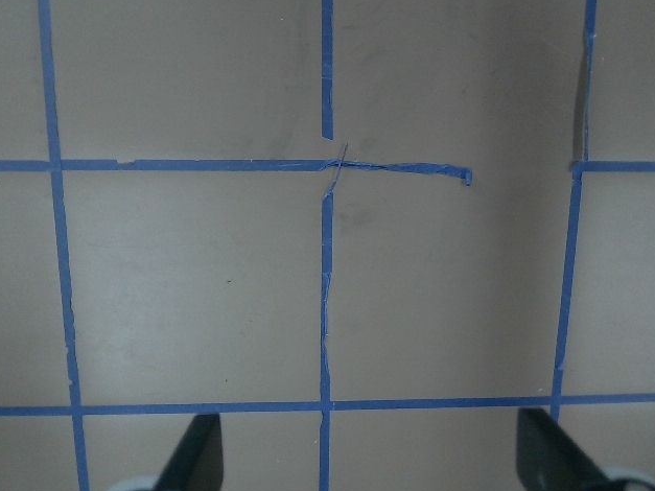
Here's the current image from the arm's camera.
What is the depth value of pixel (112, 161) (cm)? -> 44.1 cm.
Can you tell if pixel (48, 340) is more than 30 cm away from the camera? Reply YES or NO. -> YES.
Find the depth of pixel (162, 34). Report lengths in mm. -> 423 mm.
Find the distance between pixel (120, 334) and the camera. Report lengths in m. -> 0.471 m.
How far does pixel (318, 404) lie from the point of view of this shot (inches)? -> 19.5 in.
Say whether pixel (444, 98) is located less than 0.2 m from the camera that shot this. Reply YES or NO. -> NO.
